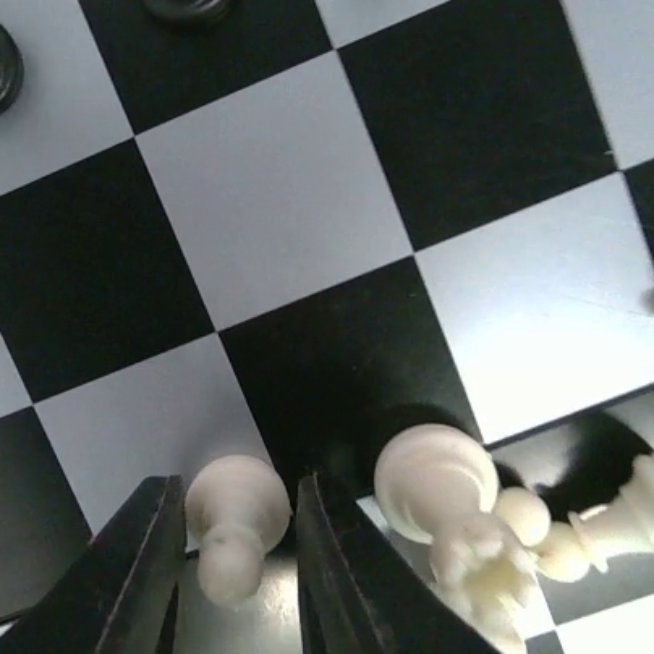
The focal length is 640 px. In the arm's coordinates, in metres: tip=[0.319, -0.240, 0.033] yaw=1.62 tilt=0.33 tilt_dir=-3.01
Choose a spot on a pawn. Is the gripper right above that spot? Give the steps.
Pawn: at (238, 525)
Spot straight below the gripper: (243, 516)
Error right in the image ≈ -0.001 m
Error up in the image ≈ 0.002 m
Image right, in the arm's axes = (cos(yaw), sin(yaw)) = (cos(1.62), sin(1.62)) = (-0.049, 0.999)
Image up, in the arm's axes = (-sin(yaw), cos(yaw)) = (-0.999, -0.049)
Move = error right × image right + error up × image up = -0.001 × (-0.049, 0.999) + 0.002 × (-0.999, -0.049) = (-0.002, -0.001) m
Target = tip + move = (0.319, -0.240) + (-0.002, -0.001) = (0.317, -0.241) m
Distance to move = √((-0.002)² + (-0.001)²) = 0.002 m
Lined up (within 0.02 m)? 0.002 < 0.02, so yes
